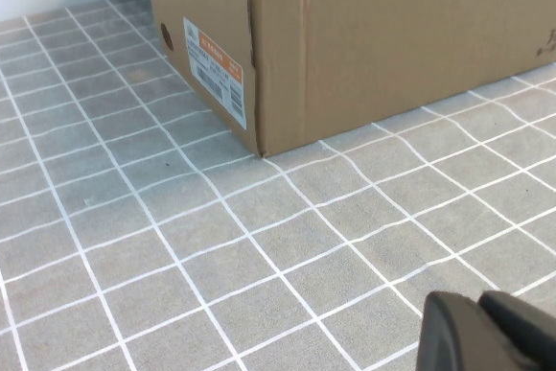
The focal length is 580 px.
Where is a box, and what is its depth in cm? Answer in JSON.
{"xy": [301, 58], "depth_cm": 38.6}
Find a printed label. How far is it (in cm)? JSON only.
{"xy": [216, 70], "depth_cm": 44.1}
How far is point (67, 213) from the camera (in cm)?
39.3
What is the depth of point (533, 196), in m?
0.378
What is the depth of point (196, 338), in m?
0.308
